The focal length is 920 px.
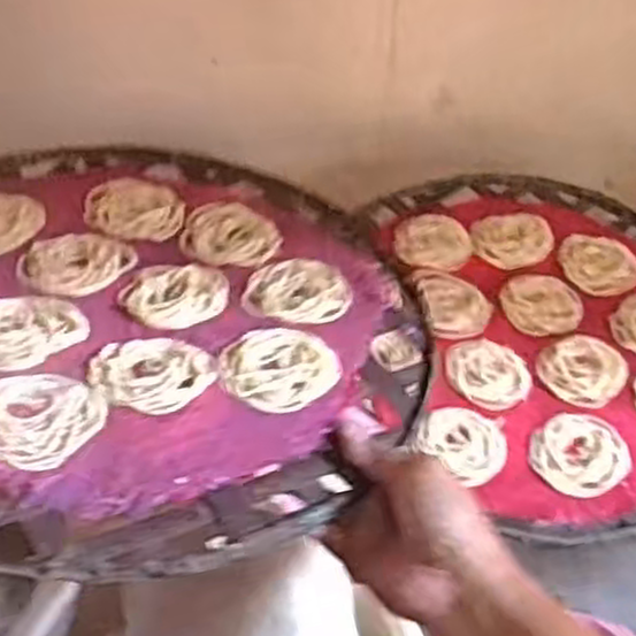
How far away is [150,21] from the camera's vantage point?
0.99 meters

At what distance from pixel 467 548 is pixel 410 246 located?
0.45m

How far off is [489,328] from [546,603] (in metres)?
0.40

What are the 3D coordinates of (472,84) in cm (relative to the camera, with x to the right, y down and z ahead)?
(17.1, -25.6, 103.4)

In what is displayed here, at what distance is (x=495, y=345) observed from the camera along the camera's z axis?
786mm

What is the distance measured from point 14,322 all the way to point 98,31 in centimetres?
52.9

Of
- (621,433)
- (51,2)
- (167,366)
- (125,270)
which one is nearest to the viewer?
(167,366)

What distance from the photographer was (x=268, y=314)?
2.010ft

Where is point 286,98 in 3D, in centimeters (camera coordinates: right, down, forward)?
(-3.4, -24.4, 104.8)

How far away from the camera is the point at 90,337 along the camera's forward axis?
0.58 m

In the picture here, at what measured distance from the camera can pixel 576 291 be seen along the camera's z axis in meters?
0.85

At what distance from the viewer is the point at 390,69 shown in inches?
40.24

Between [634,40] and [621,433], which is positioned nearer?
[621,433]

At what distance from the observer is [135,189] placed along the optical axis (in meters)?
0.71

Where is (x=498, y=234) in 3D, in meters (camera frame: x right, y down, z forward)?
(0.173, -0.079, 0.885)

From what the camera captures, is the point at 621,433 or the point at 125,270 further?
the point at 621,433

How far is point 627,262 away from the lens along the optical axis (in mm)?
860

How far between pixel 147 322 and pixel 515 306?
372 millimetres

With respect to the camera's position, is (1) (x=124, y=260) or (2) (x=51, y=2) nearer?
(1) (x=124, y=260)

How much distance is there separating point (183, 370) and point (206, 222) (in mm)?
173

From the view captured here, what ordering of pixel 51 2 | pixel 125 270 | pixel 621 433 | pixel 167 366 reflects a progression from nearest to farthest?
pixel 167 366
pixel 125 270
pixel 621 433
pixel 51 2

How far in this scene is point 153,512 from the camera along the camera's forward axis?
0.47 m

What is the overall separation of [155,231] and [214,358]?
0.16 m
